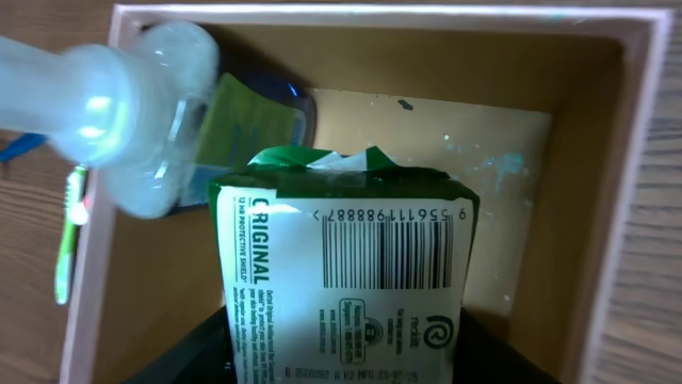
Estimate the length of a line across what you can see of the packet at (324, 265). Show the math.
Actual span ≈ 4.7 cm
Edge pixels: (222, 265), (467, 265)
Apparent span = 467 - 222 = 245 px
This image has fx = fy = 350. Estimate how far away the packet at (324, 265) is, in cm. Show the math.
Distance from the camera = focal length × actual span / apparent span = 350 × 4.7 / 245 = 6.7 cm
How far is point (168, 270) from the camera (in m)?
0.199
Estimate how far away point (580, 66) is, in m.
0.118
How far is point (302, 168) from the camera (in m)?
0.084
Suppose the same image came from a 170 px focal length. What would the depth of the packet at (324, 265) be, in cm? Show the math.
Distance from the camera = focal length × actual span / apparent span = 170 × 4.7 / 245 = 3.3 cm
